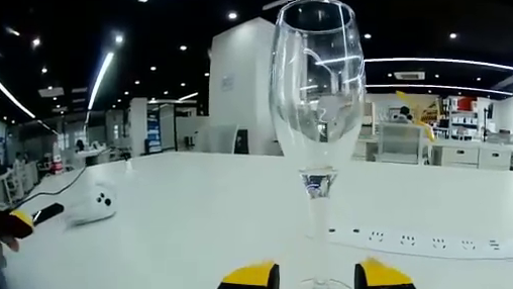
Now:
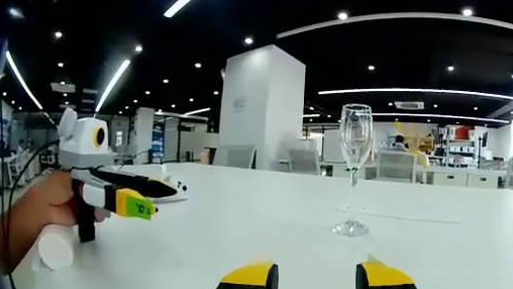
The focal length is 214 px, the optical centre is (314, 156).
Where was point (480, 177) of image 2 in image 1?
[492, 152]
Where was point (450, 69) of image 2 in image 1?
[453, 37]
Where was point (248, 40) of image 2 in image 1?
[233, 16]
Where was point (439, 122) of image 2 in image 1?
[441, 93]
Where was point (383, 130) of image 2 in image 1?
[383, 102]
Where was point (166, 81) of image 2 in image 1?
[153, 68]
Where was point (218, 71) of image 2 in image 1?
[205, 51]
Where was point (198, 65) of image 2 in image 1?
[183, 47]
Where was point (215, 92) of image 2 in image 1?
[206, 74]
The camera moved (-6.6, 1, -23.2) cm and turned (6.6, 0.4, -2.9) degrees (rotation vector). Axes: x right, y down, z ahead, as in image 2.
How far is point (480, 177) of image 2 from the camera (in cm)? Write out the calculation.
Match in image 1: (492, 152)
Lens distortion: too large to triangulate
Estimated depth ≈ 161.4 cm
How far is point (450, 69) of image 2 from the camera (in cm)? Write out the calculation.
Match in image 1: (453, 37)
Lens distortion: too large to triangulate
Estimated depth ≈ 326.7 cm
